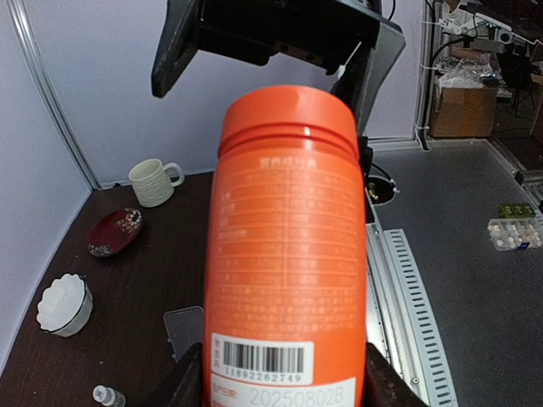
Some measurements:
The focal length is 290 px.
The range from the camera to the point at (394,272) is 0.44 m.
distance from the point at (222,181) to the point at (433,251) is roughly 0.48 m
The point at (490,281) is at a depth of 0.39 m.
In this image, the depth of the point at (433,180) is roughly 0.60 m.
